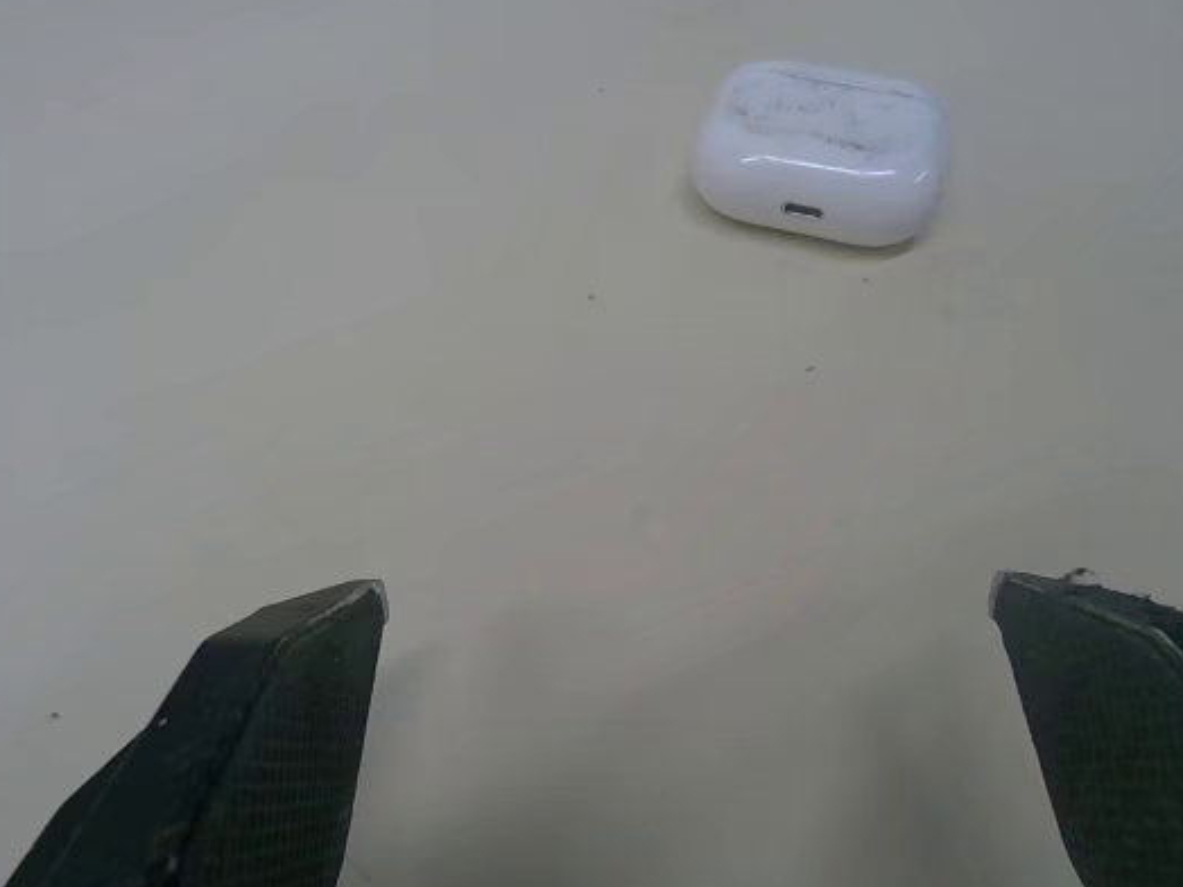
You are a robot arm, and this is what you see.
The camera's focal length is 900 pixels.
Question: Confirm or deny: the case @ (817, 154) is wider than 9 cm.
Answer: No.

